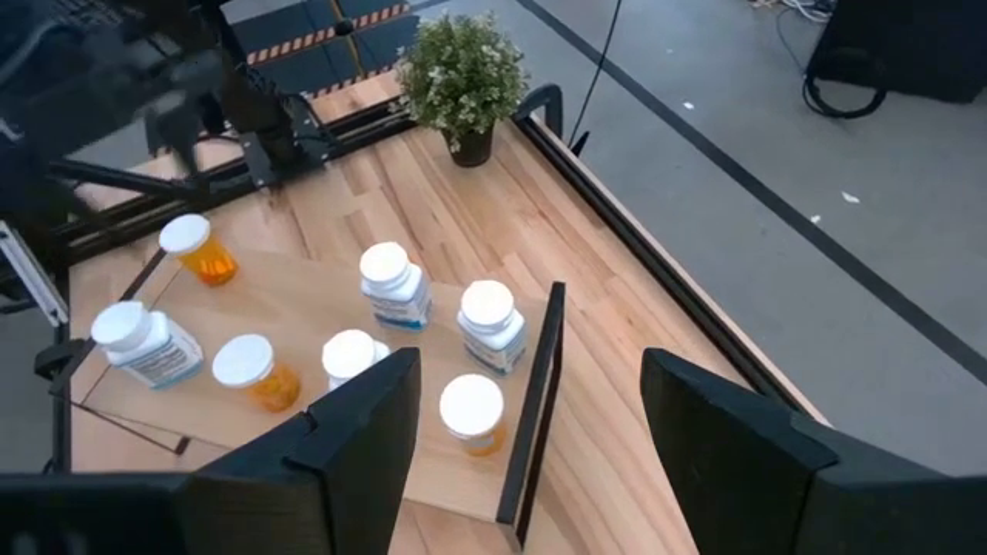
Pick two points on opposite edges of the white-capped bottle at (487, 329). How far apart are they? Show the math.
Real size ≈ 4.9 cm
Edges: (464, 341), (518, 314)
Size in the image = sqrt((518 - 464)^2 + (341 - 314)^2) = 60 px
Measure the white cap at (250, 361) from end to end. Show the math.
Real size ≈ 4.8 cm
Edges: (213, 361), (273, 361)
Size in the image = 273 - 213 = 60 px
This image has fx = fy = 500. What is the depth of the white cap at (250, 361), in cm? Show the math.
Distance from the camera = focal length * real size / size in the image = 500 * 4.8 / 60 = 40.0 cm
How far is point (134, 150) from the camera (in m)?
2.224
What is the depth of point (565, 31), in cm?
252.7
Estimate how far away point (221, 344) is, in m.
0.475
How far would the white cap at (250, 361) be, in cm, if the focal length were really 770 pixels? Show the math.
Distance from the camera = focal length * real size / size in the image = 770 * 4.8 / 60 = 61.6 cm
